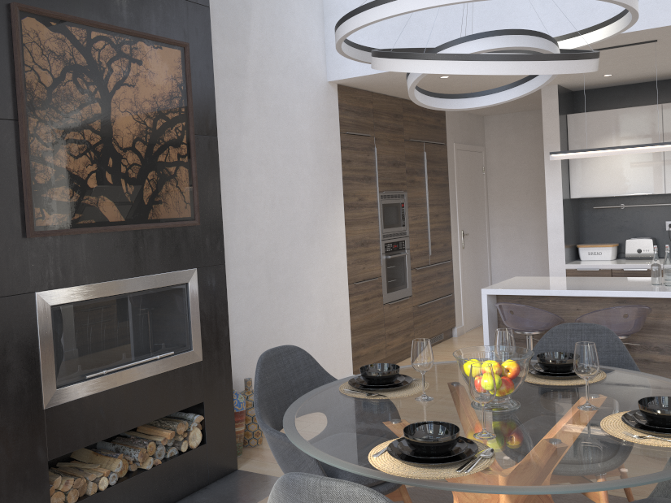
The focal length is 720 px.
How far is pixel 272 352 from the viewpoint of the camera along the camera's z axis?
3.15m

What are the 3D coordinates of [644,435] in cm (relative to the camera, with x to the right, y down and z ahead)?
(91, 54, 214)

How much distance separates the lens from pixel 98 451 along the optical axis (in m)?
3.63

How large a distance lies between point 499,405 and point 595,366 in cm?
34

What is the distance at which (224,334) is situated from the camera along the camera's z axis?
4.15 meters

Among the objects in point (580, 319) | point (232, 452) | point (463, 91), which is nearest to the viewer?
point (232, 452)

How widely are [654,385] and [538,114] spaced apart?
246 inches

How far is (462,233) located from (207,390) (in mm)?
4714

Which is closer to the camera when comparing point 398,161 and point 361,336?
point 361,336

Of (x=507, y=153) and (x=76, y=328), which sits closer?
(x=76, y=328)

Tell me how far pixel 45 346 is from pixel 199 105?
1576mm

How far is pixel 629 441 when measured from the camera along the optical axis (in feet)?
6.92

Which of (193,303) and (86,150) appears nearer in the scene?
(86,150)

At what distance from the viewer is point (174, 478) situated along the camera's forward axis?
379cm

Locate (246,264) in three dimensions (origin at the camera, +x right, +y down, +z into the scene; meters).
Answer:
(-0.59, 0.09, 4.83)

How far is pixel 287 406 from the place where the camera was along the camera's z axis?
3.11 m

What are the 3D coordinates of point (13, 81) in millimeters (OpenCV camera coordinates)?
(-1355, -715, 3007)

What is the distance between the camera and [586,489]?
5.86ft

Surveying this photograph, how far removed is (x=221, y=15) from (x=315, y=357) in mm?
2567

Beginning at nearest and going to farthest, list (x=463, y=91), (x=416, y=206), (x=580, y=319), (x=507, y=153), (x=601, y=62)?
(x=580, y=319)
(x=601, y=62)
(x=463, y=91)
(x=416, y=206)
(x=507, y=153)

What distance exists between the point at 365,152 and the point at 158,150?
2.83 meters

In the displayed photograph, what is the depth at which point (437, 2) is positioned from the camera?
2.01 metres

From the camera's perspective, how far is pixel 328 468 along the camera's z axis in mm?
2831
